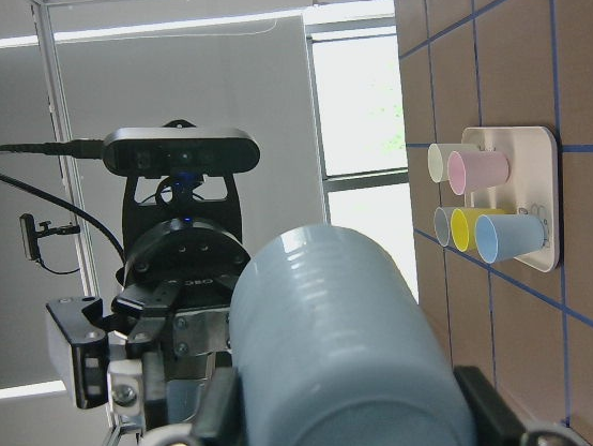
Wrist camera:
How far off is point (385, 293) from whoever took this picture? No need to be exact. 14 cm
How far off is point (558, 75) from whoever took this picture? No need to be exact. 66 cm
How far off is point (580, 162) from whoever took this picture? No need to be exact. 64 cm
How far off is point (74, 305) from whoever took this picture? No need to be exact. 24 cm
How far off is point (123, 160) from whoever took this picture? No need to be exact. 27 cm
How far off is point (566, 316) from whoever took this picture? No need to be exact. 73 cm
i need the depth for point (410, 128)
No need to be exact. 134 cm
